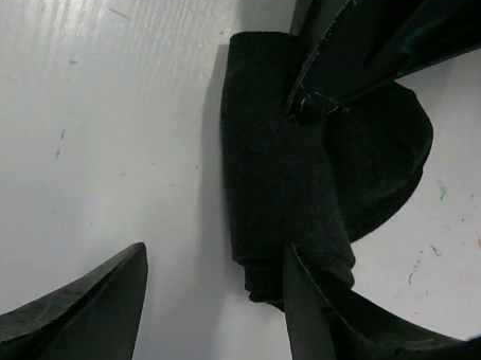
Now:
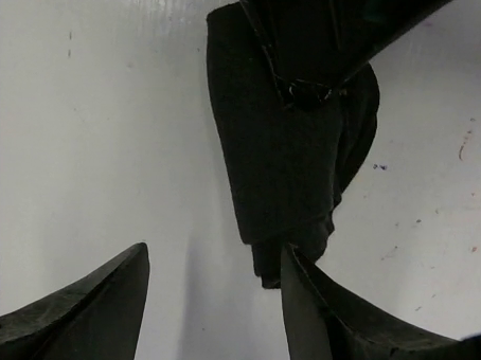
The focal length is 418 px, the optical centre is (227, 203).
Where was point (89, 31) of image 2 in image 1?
[84, 133]
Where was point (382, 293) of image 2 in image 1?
out of view
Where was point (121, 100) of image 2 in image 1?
[108, 206]
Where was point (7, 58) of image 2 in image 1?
out of view
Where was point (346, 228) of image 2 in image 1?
hidden
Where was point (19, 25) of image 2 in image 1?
[3, 116]
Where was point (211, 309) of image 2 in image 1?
out of view
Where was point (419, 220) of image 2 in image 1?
hidden
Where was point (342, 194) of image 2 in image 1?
hidden
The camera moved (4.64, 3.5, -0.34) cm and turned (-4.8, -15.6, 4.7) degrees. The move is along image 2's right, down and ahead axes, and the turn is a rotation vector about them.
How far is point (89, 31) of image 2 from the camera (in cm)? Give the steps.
Same point in image 1: (84, 133)
Lens distortion: small
Corrected for the turn = (84, 133) rotated by (4.8, 15.6, -4.7) degrees = (195, 108)
Disparity in x = 195 − 89 = 106 px
Pixels from centre = 195 − 227 = -32 px
Depth = (focal length × move right − pixels from centre × move ahead) / disparity = (418 × 4.64 − (-32) × (-0.34)) / 106 = (1939.52 − 10.88) / 106 = 1928.64 / 106 = 18.2 cm
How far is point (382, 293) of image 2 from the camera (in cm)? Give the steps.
Same point in image 1: out of view, so can't triangulate
Depth by eye ≈ 20.9 cm
